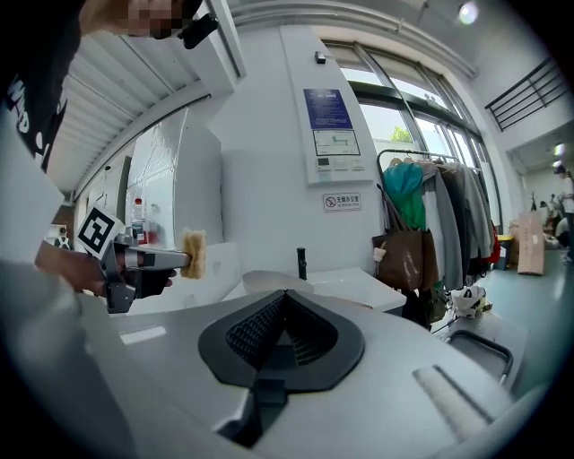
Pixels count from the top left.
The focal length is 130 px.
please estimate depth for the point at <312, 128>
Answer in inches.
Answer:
31.2 in
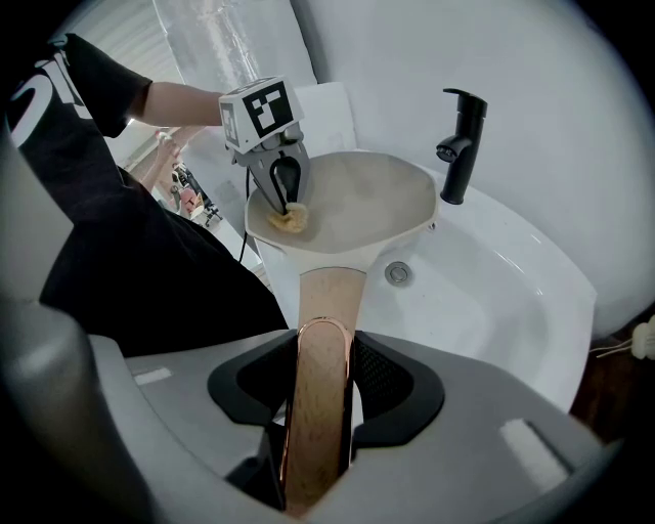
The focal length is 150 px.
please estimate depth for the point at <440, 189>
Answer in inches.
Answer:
10.2 in
